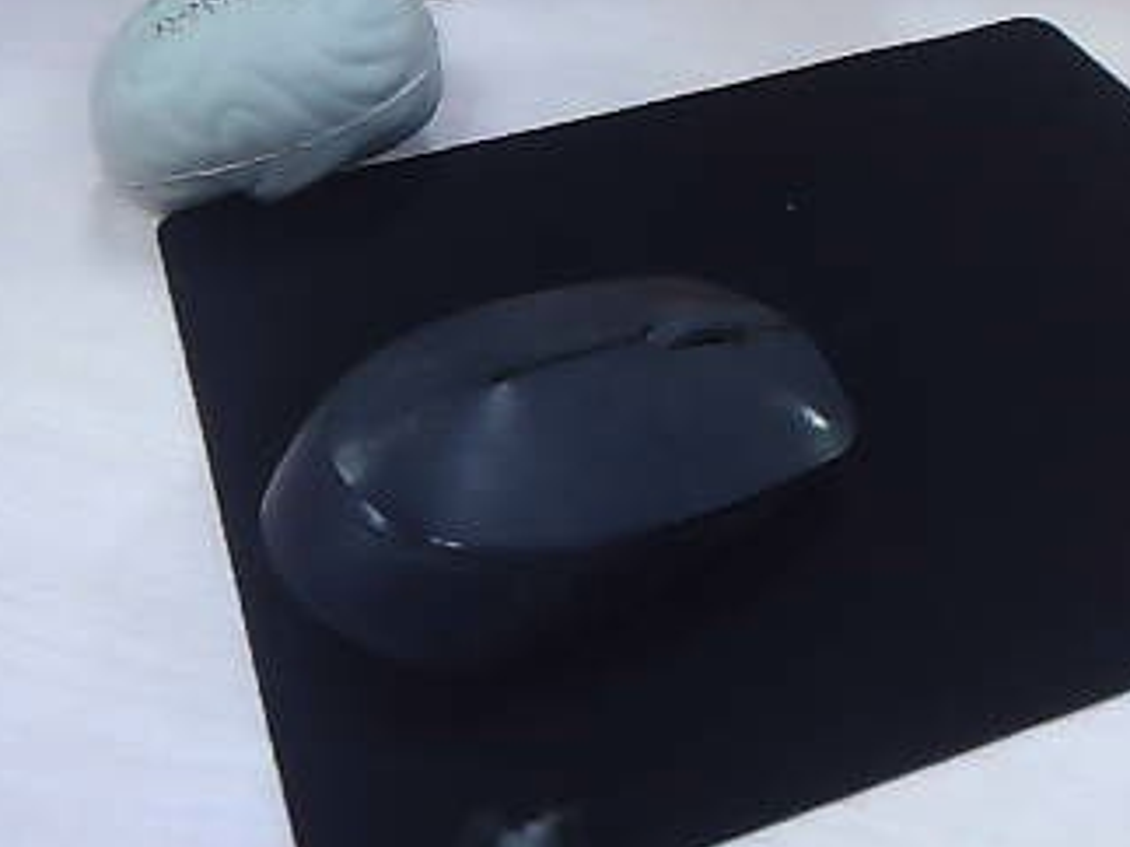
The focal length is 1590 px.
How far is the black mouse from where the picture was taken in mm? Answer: 243 mm
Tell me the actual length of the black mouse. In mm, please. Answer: 96 mm
